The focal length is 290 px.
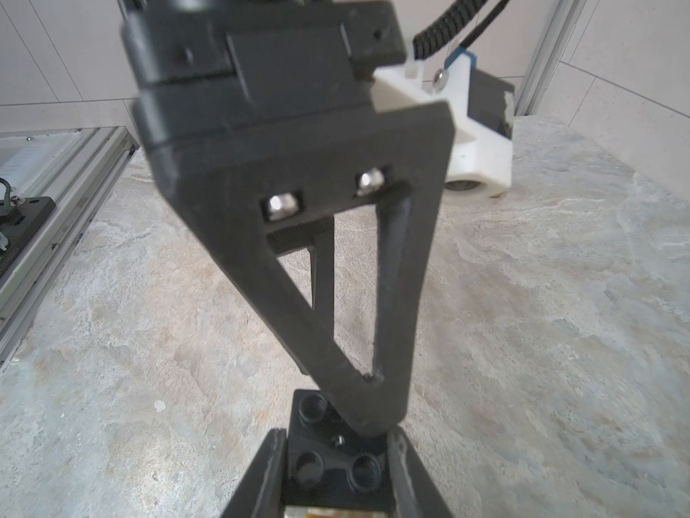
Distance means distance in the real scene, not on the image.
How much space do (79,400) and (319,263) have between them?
0.224m

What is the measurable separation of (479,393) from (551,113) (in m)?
0.555

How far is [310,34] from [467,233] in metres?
0.314

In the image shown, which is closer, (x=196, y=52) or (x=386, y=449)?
(x=196, y=52)

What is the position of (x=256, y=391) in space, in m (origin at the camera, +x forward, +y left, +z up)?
(0.210, 0.066, -0.092)

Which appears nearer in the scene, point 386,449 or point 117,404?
point 386,449

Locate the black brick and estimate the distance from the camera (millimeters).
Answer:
(321,444), 82 millimeters

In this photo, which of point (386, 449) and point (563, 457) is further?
point (563, 457)

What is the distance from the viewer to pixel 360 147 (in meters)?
0.062

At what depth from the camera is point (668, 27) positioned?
0.398 m

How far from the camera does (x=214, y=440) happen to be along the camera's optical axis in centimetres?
18.5

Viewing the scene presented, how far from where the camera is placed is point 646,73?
0.419 m

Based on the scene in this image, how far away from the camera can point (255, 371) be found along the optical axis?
0.220 m

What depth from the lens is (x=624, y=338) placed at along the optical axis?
24.9 centimetres

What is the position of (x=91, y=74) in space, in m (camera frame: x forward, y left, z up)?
(0.465, 0.411, 0.278)

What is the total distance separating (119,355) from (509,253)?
0.377m

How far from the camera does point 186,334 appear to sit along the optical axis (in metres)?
0.241

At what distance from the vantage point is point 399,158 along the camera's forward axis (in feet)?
0.219
